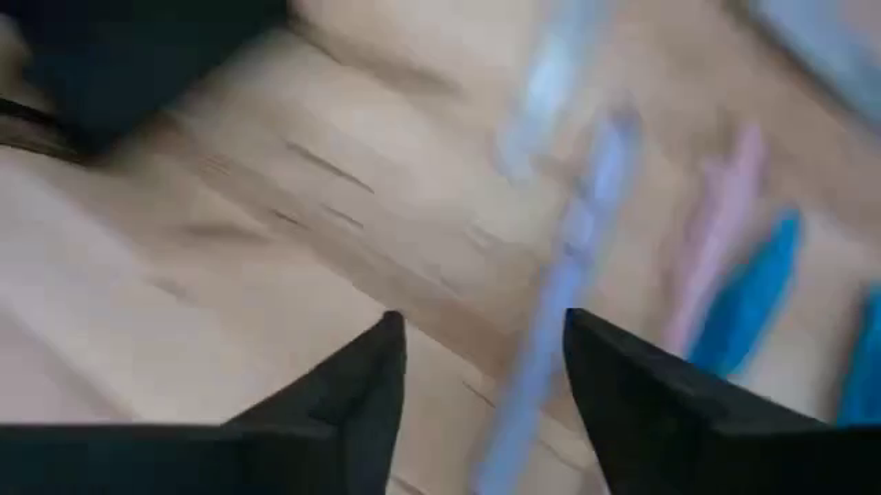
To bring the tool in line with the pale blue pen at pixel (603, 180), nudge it right.
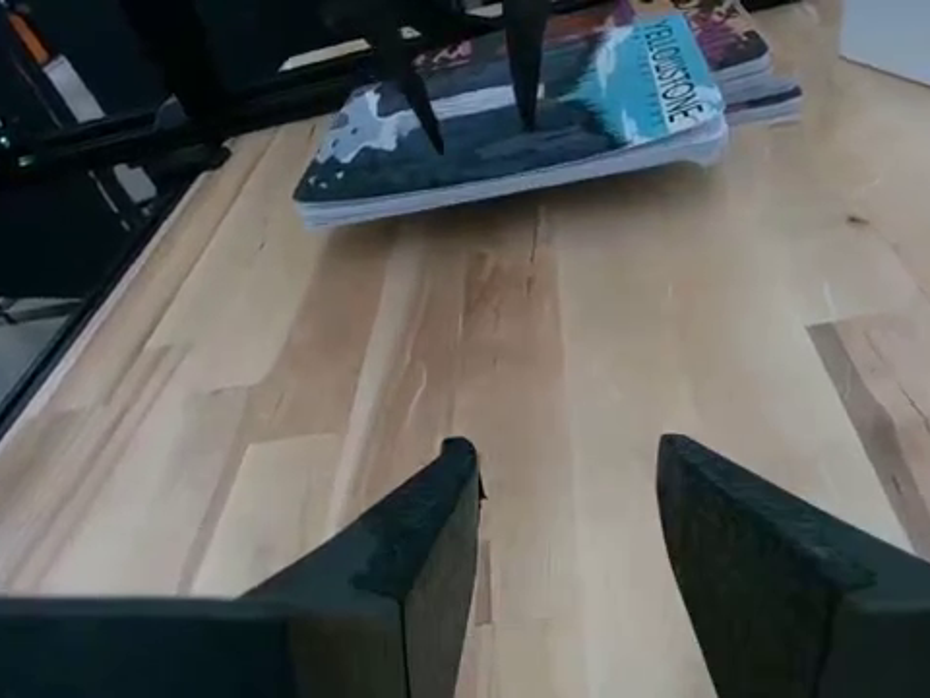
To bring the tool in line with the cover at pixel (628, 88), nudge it right.
